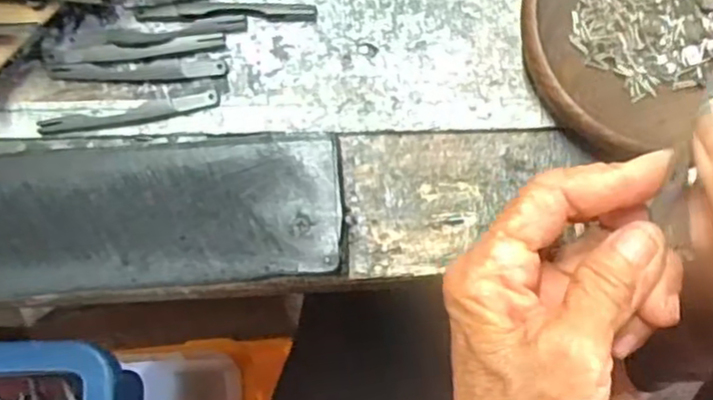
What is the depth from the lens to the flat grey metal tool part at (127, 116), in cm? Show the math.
Edges: (38, 130), (219, 99)
Actual size across the view ≈ 7.9 cm
Size in pixels = √((219 - 38)² + (130 - 99)²) = 184 px
Focal length ≈ 690 px
Depth = focal length × actual size / size in pixels = 690 × 7.9 / 184 = 29.6 cm
